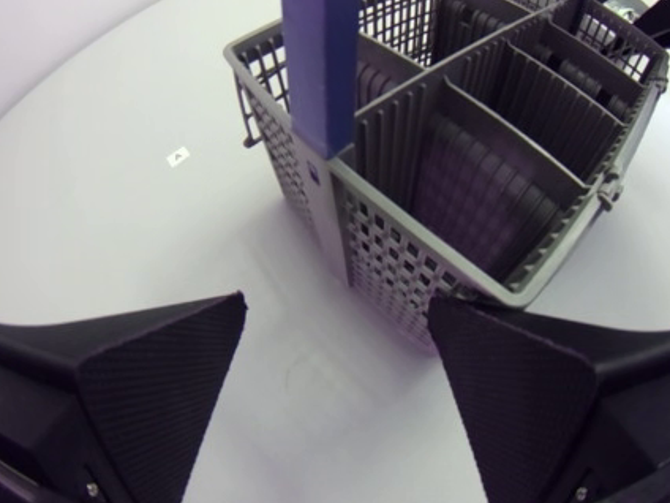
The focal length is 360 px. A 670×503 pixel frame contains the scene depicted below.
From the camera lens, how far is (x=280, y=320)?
20.3 centimetres

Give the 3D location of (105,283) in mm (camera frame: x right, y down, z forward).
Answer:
(-165, 27, 220)

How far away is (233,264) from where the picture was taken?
0.220 m

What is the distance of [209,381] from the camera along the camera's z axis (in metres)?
0.086

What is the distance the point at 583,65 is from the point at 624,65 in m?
0.063

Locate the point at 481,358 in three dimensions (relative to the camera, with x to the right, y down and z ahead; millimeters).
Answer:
(35, 26, 79)

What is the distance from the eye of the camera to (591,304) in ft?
0.612

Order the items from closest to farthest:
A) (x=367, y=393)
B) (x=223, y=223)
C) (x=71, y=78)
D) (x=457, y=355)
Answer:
1. (x=457, y=355)
2. (x=367, y=393)
3. (x=223, y=223)
4. (x=71, y=78)

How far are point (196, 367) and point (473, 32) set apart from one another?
24.4 centimetres

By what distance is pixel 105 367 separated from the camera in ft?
0.158

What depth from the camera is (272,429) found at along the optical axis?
0.177m

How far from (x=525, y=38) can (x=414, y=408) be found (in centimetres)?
21.7

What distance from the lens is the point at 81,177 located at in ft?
0.871

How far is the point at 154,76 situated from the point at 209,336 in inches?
13.85

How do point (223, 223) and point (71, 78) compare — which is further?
point (71, 78)

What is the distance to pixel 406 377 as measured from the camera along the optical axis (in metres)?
0.184

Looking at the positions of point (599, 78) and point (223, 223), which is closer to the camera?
point (599, 78)
